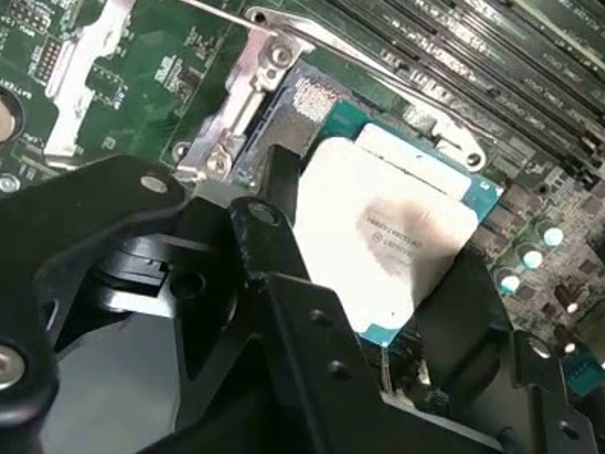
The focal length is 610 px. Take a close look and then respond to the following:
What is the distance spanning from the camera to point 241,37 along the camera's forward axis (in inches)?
8.46

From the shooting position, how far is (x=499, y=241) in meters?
0.249

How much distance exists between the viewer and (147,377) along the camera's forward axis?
0.225 m

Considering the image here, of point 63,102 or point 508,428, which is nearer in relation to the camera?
point 508,428

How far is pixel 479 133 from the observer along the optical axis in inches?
8.99

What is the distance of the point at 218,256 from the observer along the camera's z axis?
0.111 m

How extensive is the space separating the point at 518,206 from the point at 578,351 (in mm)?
88

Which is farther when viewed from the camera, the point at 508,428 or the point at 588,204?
the point at 588,204

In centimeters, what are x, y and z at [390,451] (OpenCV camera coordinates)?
(1.1, 2.7, 7.1)

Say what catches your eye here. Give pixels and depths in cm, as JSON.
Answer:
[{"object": "cpu", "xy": [387, 238], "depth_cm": 14.6}]

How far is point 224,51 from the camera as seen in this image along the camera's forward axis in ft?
0.711

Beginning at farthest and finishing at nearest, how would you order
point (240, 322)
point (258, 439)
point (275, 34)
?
point (275, 34) > point (240, 322) > point (258, 439)

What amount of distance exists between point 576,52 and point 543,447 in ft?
0.538

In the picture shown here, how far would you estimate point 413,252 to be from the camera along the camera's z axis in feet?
0.485

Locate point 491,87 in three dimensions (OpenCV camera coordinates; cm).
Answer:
(6.9, -5.1, 21.9)

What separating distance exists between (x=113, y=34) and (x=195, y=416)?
11.5 centimetres

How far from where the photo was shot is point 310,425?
0.230 feet

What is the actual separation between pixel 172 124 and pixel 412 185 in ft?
0.390
